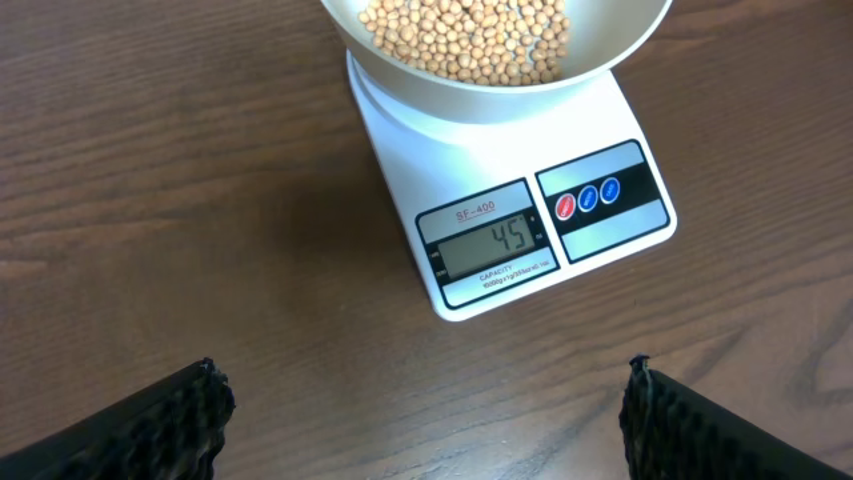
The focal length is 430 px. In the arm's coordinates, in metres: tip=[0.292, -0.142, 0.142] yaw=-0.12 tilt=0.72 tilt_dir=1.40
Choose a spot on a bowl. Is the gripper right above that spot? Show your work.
Bowl: at (496, 60)
Spot straight below the gripper: (413, 371)
Offset right in the picture ≈ 0.041 m
Offset up in the picture ≈ 0.163 m
Picture right, in the arm's axes = (cos(yaw), sin(yaw)) = (cos(-0.12), sin(-0.12)) = (0.993, -0.120)
Picture up, in the arm's axes = (-sin(yaw), cos(yaw)) = (0.120, 0.993)
Move = offset right · picture right + offset up · picture up = 0.041 · (0.993, -0.120) + 0.163 · (0.120, 0.993) = (0.060, 0.157) m
New position = tip + move = (0.292, -0.142) + (0.060, 0.157) = (0.352, 0.015) m
Distance to move = √(0.060² + 0.157²) = 0.168 m
Lined up (within 0.02 m)? 0.168 ≥ 0.02, so no
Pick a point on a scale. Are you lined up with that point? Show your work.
Scale: at (513, 227)
Spot straight below the gripper: (413, 371)
Offset right in the picture ≈ 0.054 m
Offset up in the picture ≈ 0.078 m
Picture right, in the arm's axes = (cos(yaw), sin(yaw)) = (cos(-0.12), sin(-0.12)) = (0.993, -0.120)
Picture up, in the arm's axes = (-sin(yaw), cos(yaw)) = (0.120, 0.993)
Move = offset right · picture right + offset up · picture up = 0.054 · (0.993, -0.120) + 0.078 · (0.120, 0.993) = (0.063, 0.071) m
New position = tip + move = (0.292, -0.142) + (0.063, 0.071) = (0.355, -0.071) m
Distance to move = √(0.063² + 0.071²) = 0.095 m
Lined up (within 0.02 m)? 0.095 ≥ 0.02, so no
